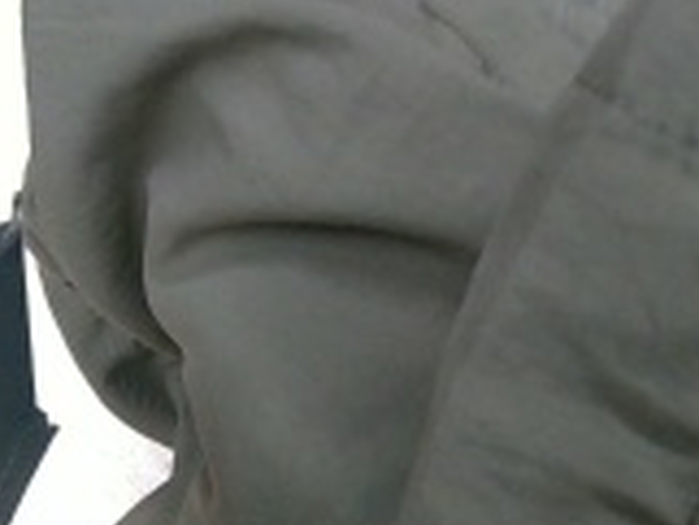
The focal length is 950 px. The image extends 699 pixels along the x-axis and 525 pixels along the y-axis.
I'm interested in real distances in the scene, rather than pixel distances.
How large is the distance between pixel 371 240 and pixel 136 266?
0.128 ft

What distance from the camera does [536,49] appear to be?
14.6 centimetres

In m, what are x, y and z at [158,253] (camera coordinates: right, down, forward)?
(-0.028, -0.001, 0.137)

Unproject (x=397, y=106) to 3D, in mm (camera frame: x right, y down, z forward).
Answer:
(6, -21, 124)

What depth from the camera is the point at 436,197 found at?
0.401 feet

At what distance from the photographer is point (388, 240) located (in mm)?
125

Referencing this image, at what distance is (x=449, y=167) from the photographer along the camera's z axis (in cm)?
12.3

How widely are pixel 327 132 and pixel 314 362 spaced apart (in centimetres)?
3.0

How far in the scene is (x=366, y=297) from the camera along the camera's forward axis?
0.409 feet

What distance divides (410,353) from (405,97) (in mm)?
33

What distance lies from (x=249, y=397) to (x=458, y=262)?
0.032 metres

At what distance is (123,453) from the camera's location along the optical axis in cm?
21.2

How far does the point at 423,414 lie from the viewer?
0.118 m

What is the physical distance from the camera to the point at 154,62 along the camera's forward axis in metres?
0.128

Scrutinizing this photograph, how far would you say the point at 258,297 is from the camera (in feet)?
0.420

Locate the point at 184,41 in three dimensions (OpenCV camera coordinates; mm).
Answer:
(-23, -30, 126)

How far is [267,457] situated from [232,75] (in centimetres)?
5.1
